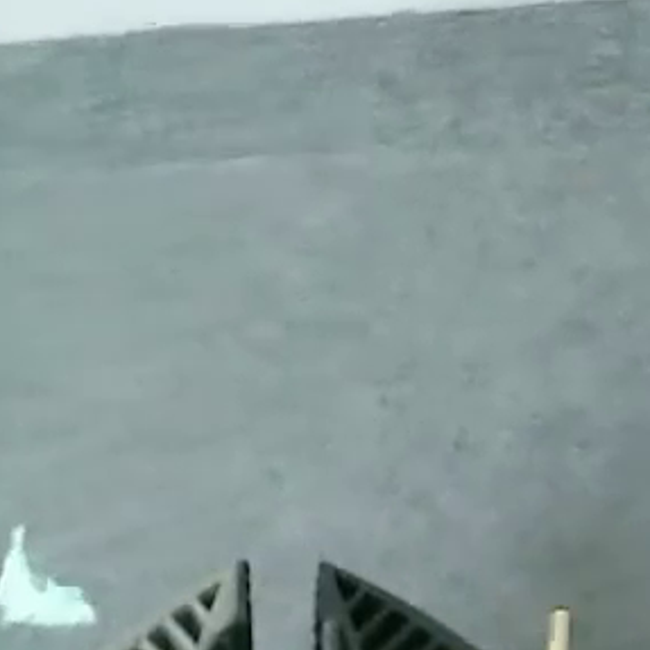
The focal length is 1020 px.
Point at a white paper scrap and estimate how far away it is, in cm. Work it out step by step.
Location: (37, 596)
Edges: (6, 621), (52, 578)
Span in the image = sqrt((52 - 6)^2 + (621 - 578)^2) = 63 px
Actual span: about 2.1 cm
Distance = focal length * actual span / span in the image = 1020 * 2.1 / 63 = 34.0 cm
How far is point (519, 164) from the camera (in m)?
0.43
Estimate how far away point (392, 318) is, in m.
0.40
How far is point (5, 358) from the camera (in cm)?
39.9
